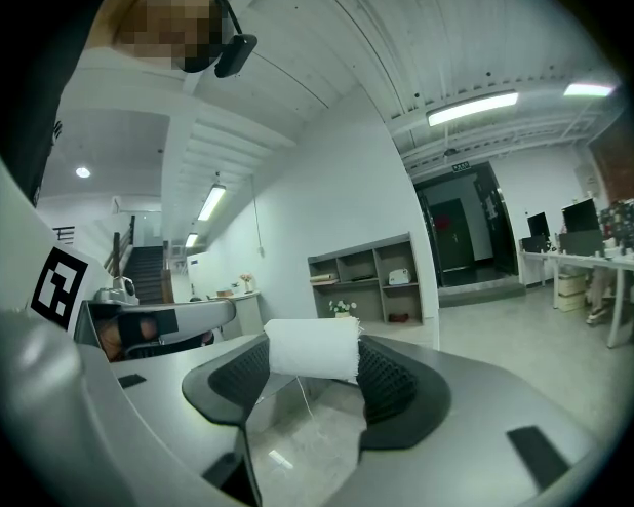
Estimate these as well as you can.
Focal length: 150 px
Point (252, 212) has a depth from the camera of 214 centimetres.
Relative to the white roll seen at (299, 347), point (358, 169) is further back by 107 centimetres.
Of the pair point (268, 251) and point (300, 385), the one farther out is point (268, 251).
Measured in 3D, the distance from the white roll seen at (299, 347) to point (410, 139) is 290 centimetres.
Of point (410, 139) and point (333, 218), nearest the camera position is point (333, 218).
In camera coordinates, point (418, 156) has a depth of 202 centimetres.
